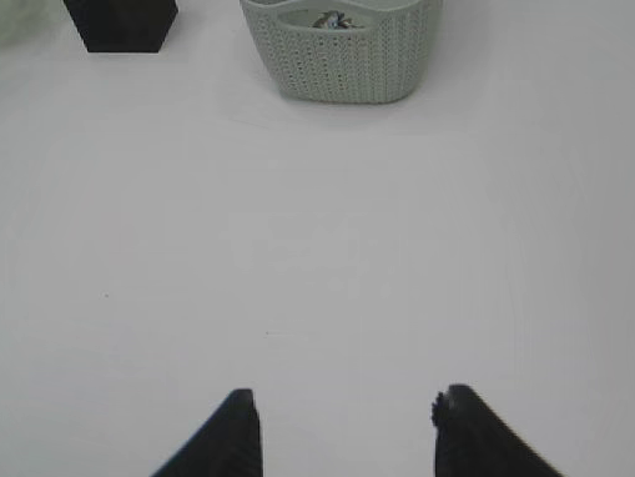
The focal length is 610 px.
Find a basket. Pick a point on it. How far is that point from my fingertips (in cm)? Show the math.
Where the fingertips would meet: pixel (345, 404), depth ≈ 12.1 cm
Basket: pixel (342, 49), depth ≈ 45.6 cm
Ahead = object depth − fingertip depth = 45.6 − 12.1 = 33.5 cm
Right of the fingertips ≈ -0.5 cm
Down from the fingertips ≈ -19.4 cm
Distance = √(ahead² + right² + down²) = √(33.5² + (-0.5)² + (-19.4)²) = 38.7 cm
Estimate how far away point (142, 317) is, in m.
0.404
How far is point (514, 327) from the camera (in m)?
0.378
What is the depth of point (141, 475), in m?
0.344
